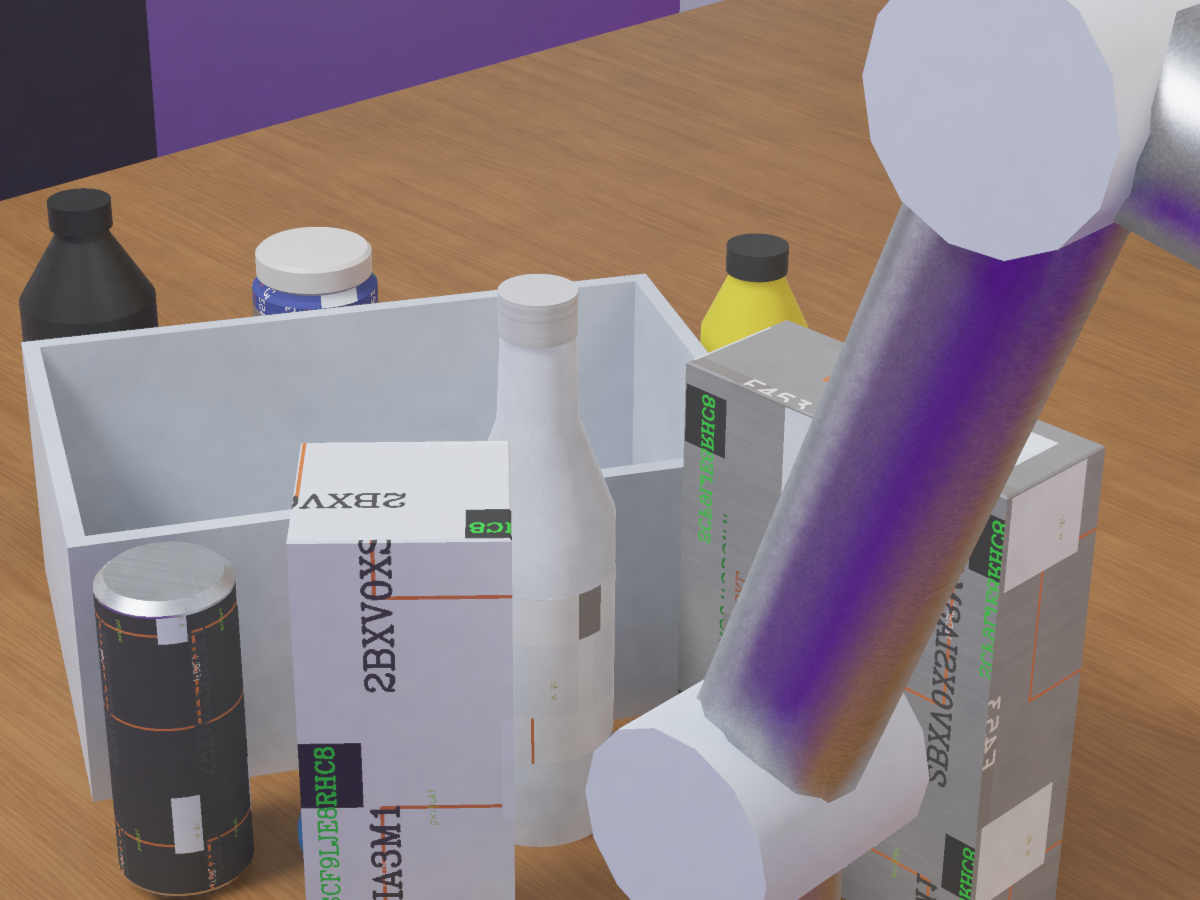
- the can seen at (175,717) depth from viewpoint (centimeters): 94.5
- the surface at (894,594) range from camera (centimeters): 68.0
- lens-to-bottle seen at (554,562) distance (centimeters): 96.0
- camera-nearest of the surface at (579,801) and the surface at (729,330): surface at (579,801)
- the surface at (1073,339) distance from viewpoint (centimeters): 63.5
